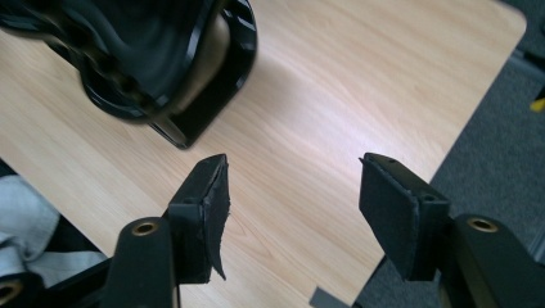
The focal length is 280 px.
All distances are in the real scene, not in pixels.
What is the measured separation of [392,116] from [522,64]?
3.678 ft

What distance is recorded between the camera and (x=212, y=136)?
0.365 metres

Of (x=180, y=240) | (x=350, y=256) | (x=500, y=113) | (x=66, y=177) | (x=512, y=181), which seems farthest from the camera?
(x=500, y=113)

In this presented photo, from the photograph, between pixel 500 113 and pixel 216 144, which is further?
pixel 500 113

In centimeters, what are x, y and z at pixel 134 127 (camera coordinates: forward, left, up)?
(37.0, 18.3, 3.5)

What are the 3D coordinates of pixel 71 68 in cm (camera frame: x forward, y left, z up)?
(39.6, 28.6, 12.2)

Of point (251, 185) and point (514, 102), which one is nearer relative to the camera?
point (251, 185)

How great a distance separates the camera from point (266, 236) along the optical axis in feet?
1.085

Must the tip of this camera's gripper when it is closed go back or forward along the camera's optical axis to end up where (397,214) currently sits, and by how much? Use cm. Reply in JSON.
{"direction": "back", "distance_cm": 3.6}

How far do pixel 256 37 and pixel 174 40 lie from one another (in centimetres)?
16.6

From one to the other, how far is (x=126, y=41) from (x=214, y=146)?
0.500ft

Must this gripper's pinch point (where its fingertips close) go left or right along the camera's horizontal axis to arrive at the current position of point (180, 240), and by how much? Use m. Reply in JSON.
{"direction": "left", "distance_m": 0.032}

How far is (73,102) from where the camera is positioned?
1.253ft

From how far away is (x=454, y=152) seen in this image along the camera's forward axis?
99.9 centimetres

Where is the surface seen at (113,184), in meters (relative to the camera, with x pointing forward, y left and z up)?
(0.351, 0.200, -0.038)

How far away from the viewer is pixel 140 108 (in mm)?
246

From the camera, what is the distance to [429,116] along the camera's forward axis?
0.365m

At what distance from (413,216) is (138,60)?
266 mm

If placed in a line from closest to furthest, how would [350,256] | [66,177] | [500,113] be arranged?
[350,256] < [66,177] < [500,113]

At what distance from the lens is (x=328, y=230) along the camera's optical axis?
33.1 centimetres

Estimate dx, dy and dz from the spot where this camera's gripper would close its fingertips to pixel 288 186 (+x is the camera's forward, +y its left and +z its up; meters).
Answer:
(0.233, -0.012, -0.034)

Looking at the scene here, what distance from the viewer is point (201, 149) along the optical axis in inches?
14.20

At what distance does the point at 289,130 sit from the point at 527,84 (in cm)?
120.4

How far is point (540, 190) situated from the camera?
3.119 ft

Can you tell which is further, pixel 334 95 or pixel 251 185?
pixel 334 95

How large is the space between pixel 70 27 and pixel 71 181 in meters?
0.267

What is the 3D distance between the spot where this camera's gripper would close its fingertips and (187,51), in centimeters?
18.4
